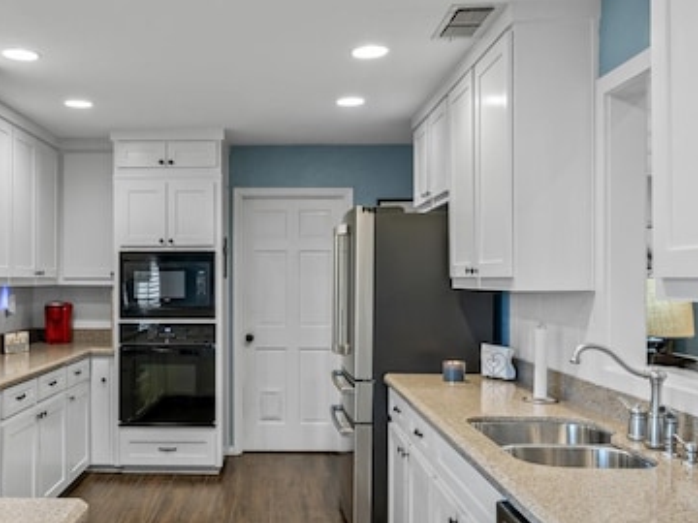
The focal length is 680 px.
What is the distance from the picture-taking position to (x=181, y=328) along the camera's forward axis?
4.76 metres

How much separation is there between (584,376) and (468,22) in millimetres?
1517

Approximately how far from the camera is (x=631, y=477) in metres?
1.84

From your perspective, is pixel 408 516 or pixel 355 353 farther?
pixel 355 353

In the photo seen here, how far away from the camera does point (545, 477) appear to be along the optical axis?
5.90 feet

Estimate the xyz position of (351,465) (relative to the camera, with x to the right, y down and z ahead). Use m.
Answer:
(0.01, 1.12, 3.73)

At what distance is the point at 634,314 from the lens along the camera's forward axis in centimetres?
265

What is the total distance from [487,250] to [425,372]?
36.4 inches

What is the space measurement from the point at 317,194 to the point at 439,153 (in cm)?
166

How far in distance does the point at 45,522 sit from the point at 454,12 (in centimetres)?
242

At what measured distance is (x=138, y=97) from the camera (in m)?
3.92

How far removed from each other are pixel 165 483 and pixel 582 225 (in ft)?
10.6

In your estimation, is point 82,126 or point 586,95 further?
point 82,126

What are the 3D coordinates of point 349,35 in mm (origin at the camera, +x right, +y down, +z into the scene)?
(-8, -985, 3067)

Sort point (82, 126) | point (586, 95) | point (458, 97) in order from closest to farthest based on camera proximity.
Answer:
1. point (586, 95)
2. point (458, 97)
3. point (82, 126)

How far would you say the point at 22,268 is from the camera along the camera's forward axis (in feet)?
14.0

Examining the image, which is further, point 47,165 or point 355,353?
point 47,165

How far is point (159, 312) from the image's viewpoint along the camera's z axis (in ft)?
15.5

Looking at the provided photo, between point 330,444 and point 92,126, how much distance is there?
10.1ft

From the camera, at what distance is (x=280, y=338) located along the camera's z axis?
5505 millimetres

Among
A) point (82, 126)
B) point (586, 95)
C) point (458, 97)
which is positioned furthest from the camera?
point (82, 126)

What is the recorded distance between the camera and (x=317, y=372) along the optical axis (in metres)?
5.52

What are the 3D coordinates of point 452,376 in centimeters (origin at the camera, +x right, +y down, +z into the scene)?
(48, 56, 336)
